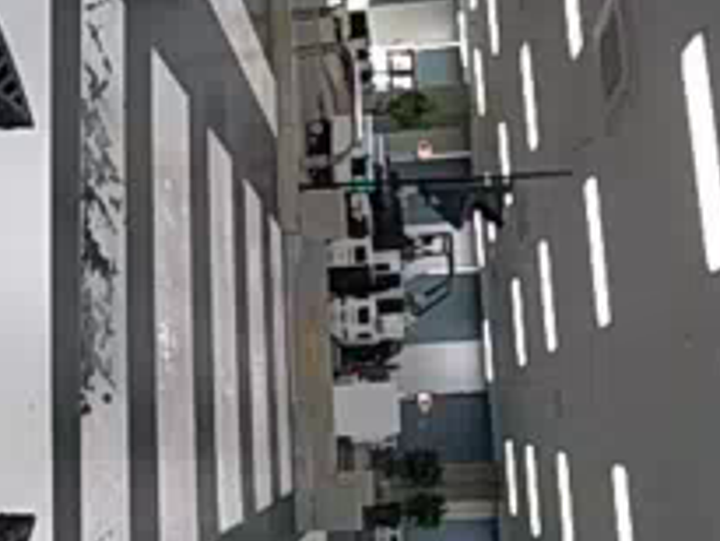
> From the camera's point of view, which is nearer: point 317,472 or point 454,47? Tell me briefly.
In the depth comparison of point 317,472 and point 454,47, the closer one is point 317,472.
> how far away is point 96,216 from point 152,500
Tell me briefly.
The direct distance between point 152,500 and point 96,216 works out to 1.2 m.
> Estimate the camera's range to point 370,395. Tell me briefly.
Relative to the camera, point 370,395 sits at a depth of 8.9 m.
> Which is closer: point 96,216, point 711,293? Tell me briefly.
Checking point 96,216 against point 711,293, the one with less depth is point 96,216.
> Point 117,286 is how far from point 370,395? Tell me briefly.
The actual distance between point 370,395 and point 117,286 is close to 6.4 m.
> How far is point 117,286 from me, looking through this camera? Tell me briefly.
The distance from the camera to point 117,286 is 2.8 m.
